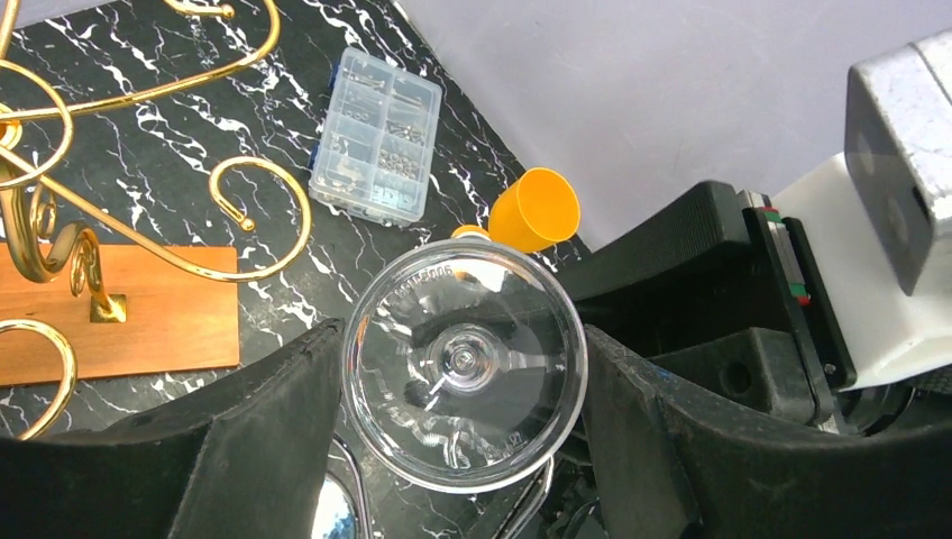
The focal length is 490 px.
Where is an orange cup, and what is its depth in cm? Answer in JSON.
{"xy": [537, 210], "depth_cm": 55.2}
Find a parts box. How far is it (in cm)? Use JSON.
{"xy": [377, 135], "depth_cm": 59.0}
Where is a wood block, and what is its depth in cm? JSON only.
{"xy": [168, 320], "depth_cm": 44.8}
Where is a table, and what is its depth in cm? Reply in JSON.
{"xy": [264, 101], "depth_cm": 57.3}
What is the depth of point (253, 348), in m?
0.495
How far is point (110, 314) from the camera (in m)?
0.427
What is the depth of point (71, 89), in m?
0.479
